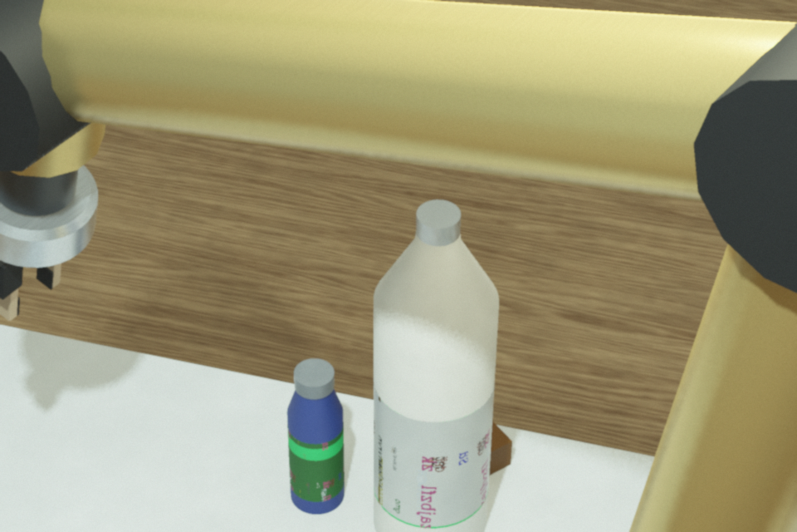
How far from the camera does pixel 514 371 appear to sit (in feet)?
9.286

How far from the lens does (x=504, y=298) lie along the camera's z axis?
294.6 cm

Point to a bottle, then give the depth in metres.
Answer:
(433, 381), 1.363 metres

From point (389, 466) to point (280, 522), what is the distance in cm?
12.9

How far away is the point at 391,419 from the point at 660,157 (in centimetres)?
60.0

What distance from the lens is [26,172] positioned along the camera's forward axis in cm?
117.4

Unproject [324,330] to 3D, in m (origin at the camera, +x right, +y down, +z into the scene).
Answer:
(-0.110, 0.095, 2.890)

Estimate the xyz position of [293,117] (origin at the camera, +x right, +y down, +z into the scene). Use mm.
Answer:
(-52, -74, 977)

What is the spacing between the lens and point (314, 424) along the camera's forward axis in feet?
4.800

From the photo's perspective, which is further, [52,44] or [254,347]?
[254,347]

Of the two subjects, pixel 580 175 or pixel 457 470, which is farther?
pixel 457 470

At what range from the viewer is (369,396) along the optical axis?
2.791 m

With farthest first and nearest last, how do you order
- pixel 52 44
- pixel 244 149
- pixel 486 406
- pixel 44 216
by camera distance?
pixel 244 149 > pixel 486 406 > pixel 44 216 > pixel 52 44

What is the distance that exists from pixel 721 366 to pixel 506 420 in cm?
187.3

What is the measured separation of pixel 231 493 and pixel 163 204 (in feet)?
5.247

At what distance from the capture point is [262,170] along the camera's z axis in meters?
3.167

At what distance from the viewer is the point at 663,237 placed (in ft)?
10.017

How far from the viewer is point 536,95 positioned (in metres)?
0.873
